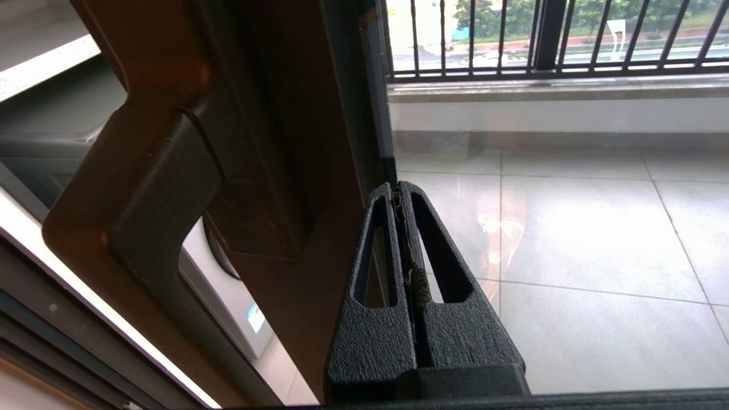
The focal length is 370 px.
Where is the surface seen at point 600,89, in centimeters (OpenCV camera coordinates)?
(98.6, -49.3, 150.1)

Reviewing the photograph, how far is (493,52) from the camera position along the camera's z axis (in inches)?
65.49

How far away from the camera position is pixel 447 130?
1.85 m

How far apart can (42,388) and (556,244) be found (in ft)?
4.73

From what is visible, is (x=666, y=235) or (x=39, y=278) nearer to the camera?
(x=39, y=278)

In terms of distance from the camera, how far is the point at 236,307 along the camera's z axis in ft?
3.32

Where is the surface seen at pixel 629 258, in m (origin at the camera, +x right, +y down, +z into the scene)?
(0.910, 0.172, 1.235)

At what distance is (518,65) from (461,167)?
533 millimetres

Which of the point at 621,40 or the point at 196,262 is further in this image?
the point at 621,40

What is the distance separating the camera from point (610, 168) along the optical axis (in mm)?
1553

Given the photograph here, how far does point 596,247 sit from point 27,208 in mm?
1532

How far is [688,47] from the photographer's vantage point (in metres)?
1.44

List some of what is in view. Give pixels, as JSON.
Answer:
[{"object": "handle", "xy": [142, 188]}]

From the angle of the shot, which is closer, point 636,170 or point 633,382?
point 633,382

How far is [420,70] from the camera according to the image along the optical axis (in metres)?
1.80

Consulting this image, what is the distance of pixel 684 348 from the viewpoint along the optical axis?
100.3 cm

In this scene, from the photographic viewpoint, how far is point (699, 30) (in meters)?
1.40

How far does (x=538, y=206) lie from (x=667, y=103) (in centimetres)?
67.4
